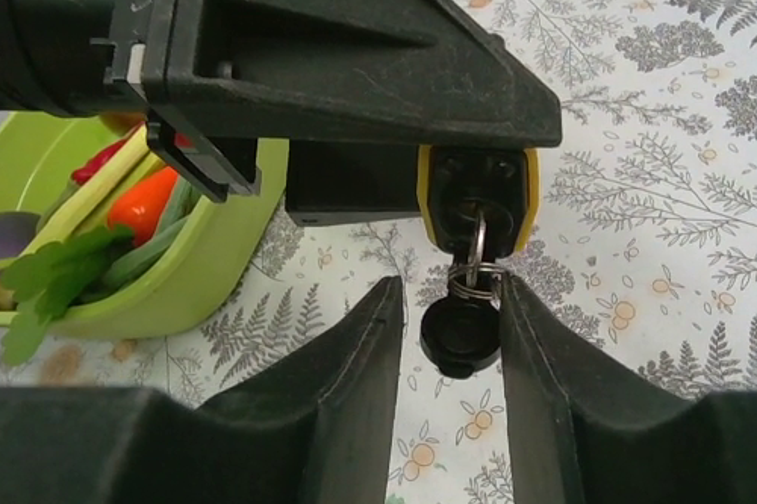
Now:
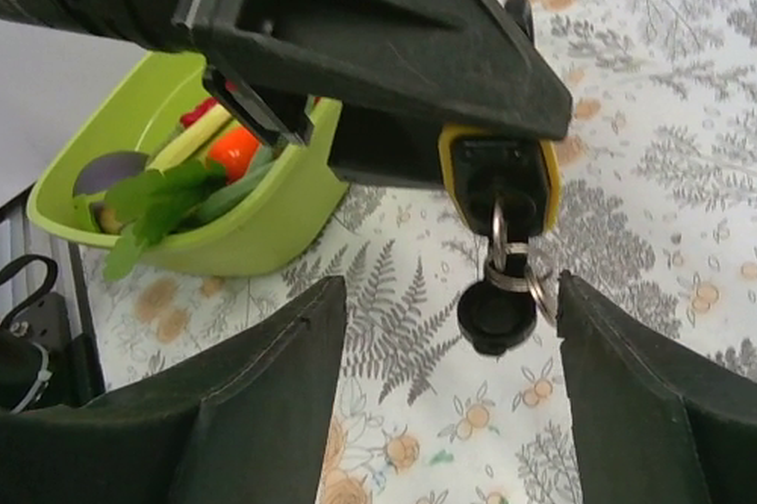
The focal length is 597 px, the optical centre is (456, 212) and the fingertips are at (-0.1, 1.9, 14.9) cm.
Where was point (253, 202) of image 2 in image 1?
[170, 260]
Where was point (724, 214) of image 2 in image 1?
[632, 233]
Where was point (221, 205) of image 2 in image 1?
[133, 268]
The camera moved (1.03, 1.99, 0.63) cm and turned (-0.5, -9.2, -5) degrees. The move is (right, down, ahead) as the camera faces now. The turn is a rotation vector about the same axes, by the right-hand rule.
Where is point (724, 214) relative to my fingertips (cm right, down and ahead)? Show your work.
Same point in image 1: (632, 233)
Lens distortion: small
With the camera's turn undone = (632, 233) rotated by (0.5, 9.2, 5) degrees = (740, 250)
Shift in y = 250 - 214 = 36 px
Pixels from centre = 250 - 212 = 38 px
Depth = (focal length * move down - pixels from centre * move ahead) / shift = (597 * 1.99 - 38 * 0.63) / 36 = (1188.03 - 23.94) / 36 = 1164.09 / 36 = 32.3 cm
Right of the camera = (x - centre x) * depth / focal length = (724 - 456) * 32.3 / 597 = 14.5 cm
Down from the camera = (y - centre y) * depth / focal length = (214 - 212) * 32.3 / 597 = 0.1 cm
Offset = (right, down, depth) - fingertips = (14.5, 0.1, 32.3) - (-0.1, 1.9, 14.9) = (14.6, -1.8, 17.4) cm
Between the fingers? no
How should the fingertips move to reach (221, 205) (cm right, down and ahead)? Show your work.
Same point in image 1: (133, 268)
Lens distortion: small
With the camera's turn undone = (133, 268) rotated by (0.5, 9.2, 5) degrees = (245, 237)
Shift in y = 237 - 205 = 32 px
Pixels from centre = 237 - 212 = 25 px
Depth = (focal length * move down - pixels from centre * move ahead) / shift = (597 * 1.99 - 25 * 0.63) / 32 = (1188.03 - 15.75) / 32 = 1172.28 / 32 = 36.6 cm
Right of the camera = (x - centre x) * depth / focal length = (221 - 456) * 36.6 / 597 = -14.4 cm
Down from the camera = (y - centre y) * depth / focal length = (205 - 212) * 36.6 / 597 = -0.4 cm
Offset = (right, down, depth) - fingertips = (-14.4, -0.4, 36.6) - (-0.1, 1.9, 14.9) = (-14.3, -2.3, 21.7) cm
Between the fingers? no
